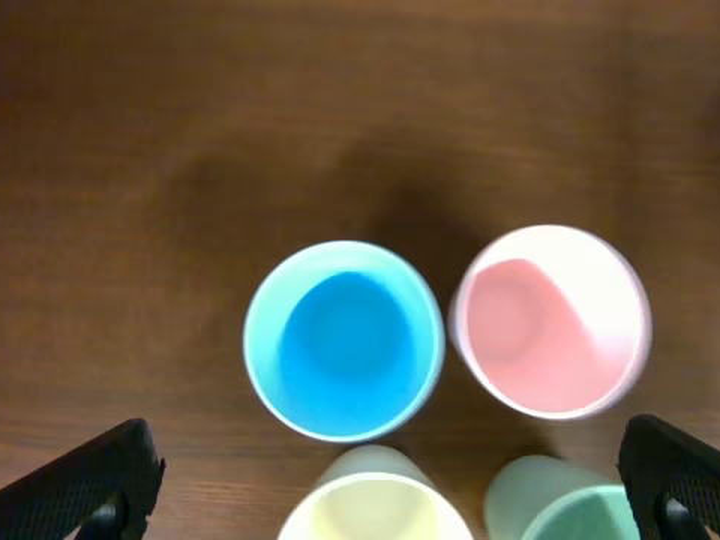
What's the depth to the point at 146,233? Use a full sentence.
The point at 146,233 has a depth from the camera of 28.9 cm.
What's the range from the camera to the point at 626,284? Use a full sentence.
From the look of it, the point at 626,284 is 19.1 cm from the camera.
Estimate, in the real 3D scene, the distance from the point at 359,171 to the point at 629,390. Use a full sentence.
Measured point to point, the point at 359,171 and the point at 629,390 are 20.2 cm apart.
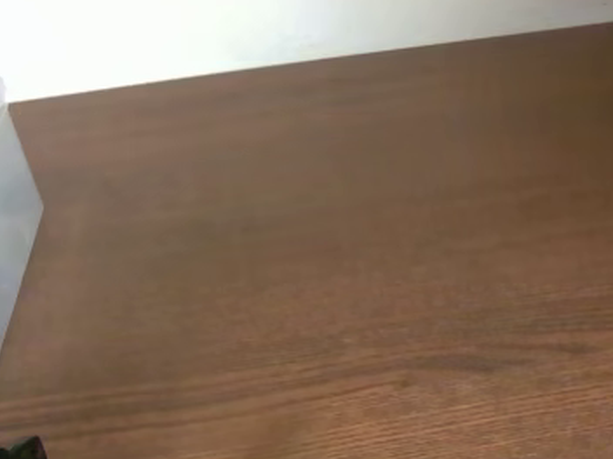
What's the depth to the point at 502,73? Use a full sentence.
The point at 502,73 has a depth from the camera of 54.6 cm.
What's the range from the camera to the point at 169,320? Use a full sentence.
From the look of it, the point at 169,320 is 32.7 cm from the camera.
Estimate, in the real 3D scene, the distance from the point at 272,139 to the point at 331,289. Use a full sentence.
Measured point to point, the point at 272,139 and the point at 331,289 are 18.9 cm apart.
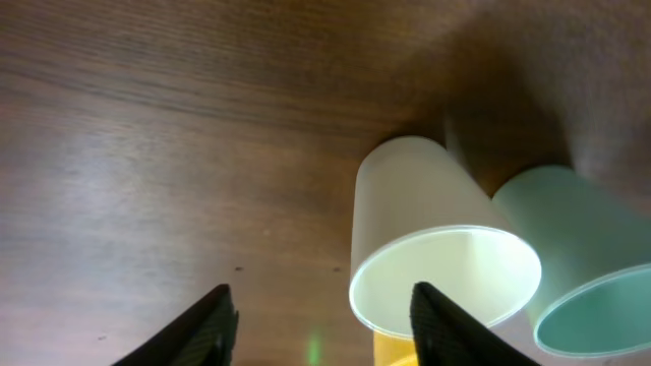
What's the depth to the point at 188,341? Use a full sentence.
The point at 188,341 has a depth from the camera of 6.4 cm.
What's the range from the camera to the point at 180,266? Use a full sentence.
From the look of it, the point at 180,266 is 25.7 cm from the camera.
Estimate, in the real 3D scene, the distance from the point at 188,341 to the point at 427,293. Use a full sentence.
Measured point to point, the point at 188,341 and the point at 427,293 are 5.6 cm apart.
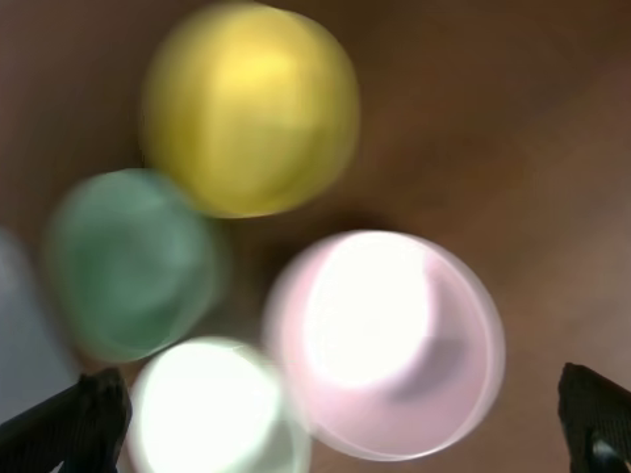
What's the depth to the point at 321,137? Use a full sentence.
The point at 321,137 has a depth from the camera of 27.4 cm.
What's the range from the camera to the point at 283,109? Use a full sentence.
From the look of it, the point at 283,109 is 28.1 cm from the camera.
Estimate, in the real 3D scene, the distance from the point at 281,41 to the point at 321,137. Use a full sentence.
Measured point to point, the point at 281,41 and the point at 321,137 are 6.8 cm apart.
